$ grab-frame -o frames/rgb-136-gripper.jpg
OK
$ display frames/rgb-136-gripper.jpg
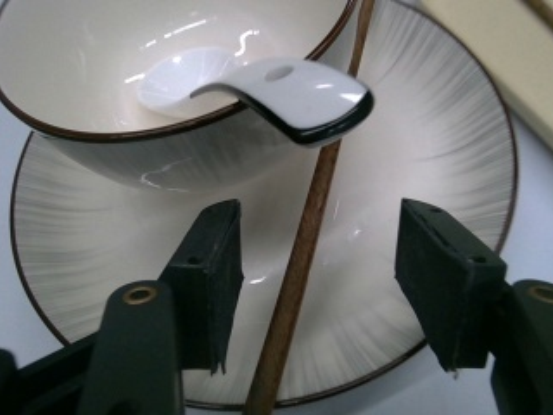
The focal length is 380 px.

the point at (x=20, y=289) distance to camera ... 15.7 centimetres
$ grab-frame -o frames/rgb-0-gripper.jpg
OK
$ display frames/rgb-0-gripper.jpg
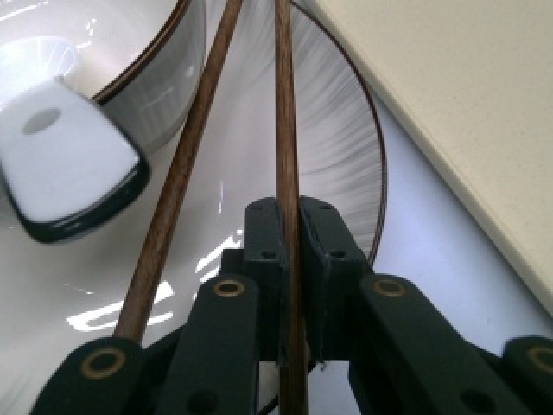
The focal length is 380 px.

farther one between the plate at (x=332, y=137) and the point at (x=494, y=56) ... the point at (x=494, y=56)
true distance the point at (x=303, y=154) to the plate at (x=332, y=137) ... 1.3 centimetres
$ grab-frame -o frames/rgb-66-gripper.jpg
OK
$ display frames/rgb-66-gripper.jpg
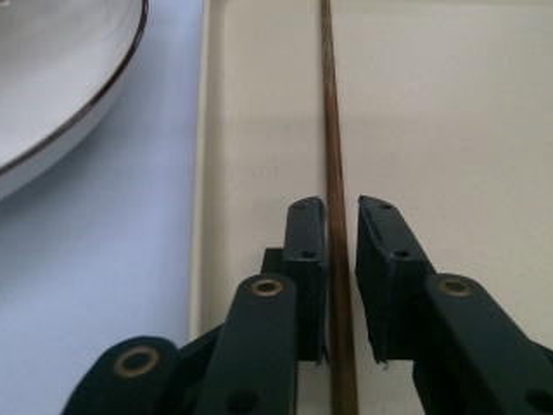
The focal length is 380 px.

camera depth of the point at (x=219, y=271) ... 11.2 centimetres
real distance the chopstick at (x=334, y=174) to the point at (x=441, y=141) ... 4.8 centimetres
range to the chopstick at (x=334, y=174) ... 13.0 centimetres
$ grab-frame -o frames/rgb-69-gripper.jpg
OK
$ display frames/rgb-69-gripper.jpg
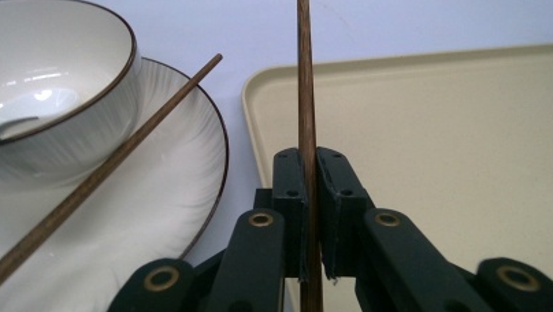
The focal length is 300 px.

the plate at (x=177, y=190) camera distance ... 17.4 centimetres
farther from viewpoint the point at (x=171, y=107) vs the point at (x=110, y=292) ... the point at (x=171, y=107)
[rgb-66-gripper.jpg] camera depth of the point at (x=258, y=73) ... 15.7 centimetres
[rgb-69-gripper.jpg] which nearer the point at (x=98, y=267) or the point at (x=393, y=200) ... the point at (x=98, y=267)
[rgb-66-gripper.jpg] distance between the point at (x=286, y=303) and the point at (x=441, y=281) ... 2.9 centimetres
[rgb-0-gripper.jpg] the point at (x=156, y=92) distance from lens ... 8.2 centimetres
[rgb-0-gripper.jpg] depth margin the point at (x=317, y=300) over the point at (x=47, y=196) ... 3.6 centimetres
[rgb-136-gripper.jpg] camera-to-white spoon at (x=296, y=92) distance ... 6.9 centimetres
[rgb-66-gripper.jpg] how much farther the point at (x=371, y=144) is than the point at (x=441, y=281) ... 7.2 centimetres
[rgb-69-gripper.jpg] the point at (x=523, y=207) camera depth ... 19.2 centimetres
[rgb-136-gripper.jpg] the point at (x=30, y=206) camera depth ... 14.2 centimetres
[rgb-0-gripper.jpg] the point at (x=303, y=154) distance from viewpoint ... 14.1 centimetres
